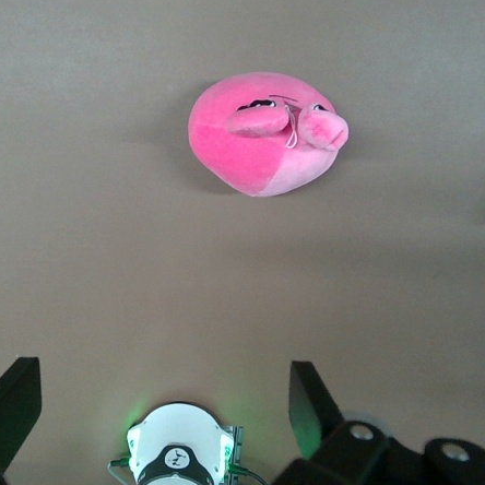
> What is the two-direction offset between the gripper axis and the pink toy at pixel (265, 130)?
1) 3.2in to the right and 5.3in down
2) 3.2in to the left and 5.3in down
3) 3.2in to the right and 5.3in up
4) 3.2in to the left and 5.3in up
3
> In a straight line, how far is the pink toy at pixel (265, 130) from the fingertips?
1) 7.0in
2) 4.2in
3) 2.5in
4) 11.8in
4
